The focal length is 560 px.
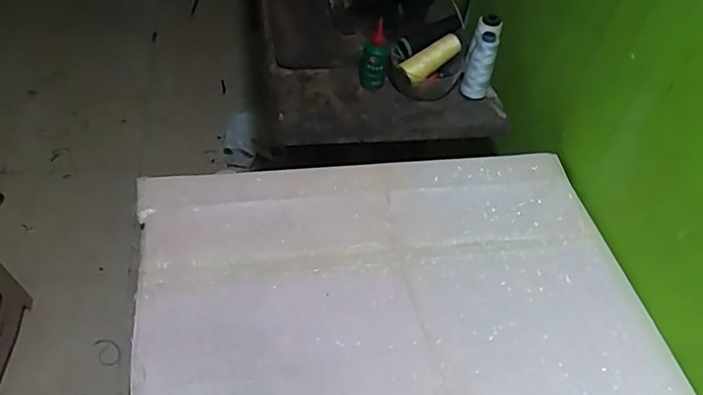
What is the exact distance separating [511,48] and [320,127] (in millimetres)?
428

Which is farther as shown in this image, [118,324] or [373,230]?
[118,324]

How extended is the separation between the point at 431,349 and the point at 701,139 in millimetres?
376

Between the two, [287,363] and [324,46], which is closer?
[287,363]

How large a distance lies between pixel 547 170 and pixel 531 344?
0.299 m

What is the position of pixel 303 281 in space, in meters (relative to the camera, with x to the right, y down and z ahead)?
(-0.060, 0.103, 0.695)

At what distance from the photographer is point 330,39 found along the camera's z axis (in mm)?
1022

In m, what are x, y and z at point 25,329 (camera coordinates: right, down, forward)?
(-0.847, 0.342, 1.464)

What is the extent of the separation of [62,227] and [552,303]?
5.045 ft

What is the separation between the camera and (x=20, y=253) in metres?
1.682

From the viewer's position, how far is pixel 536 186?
32.64 inches

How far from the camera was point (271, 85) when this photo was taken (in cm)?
95.7

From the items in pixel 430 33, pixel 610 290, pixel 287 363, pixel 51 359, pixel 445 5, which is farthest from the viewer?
pixel 51 359

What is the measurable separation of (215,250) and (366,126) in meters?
0.320

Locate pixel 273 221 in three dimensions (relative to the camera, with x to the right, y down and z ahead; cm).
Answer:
(-10.3, 3.2, 74.8)

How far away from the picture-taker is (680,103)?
650mm

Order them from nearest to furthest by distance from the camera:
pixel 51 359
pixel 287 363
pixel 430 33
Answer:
pixel 287 363, pixel 430 33, pixel 51 359

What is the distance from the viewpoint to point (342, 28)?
1.069 m

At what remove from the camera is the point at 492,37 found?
90.7 cm

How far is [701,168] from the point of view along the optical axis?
2.010 ft

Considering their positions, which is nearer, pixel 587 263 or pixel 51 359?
pixel 587 263

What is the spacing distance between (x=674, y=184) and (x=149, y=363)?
0.624 meters

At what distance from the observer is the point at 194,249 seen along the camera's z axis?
71.8cm
